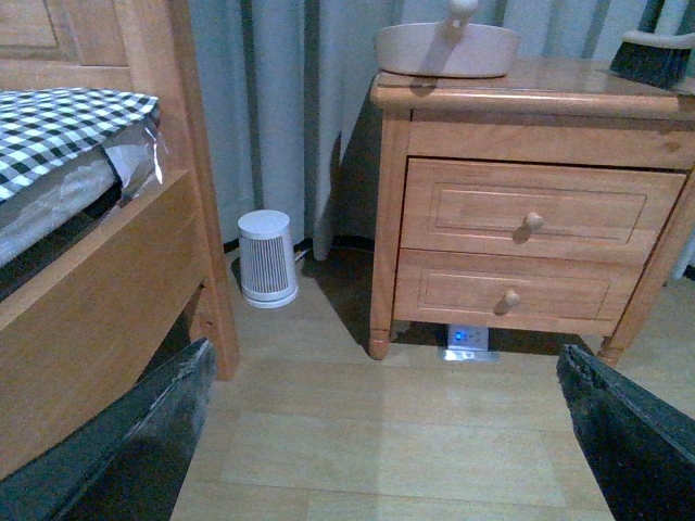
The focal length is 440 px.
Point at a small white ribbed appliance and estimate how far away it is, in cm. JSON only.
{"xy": [266, 258], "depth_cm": 91.9}
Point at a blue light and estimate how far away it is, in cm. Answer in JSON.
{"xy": [458, 335], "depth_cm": 87.8}
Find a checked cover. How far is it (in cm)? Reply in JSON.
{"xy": [60, 119], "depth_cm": 40.7}
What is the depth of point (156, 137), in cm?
52.6
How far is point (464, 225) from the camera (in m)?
0.664
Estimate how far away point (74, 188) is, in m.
0.407
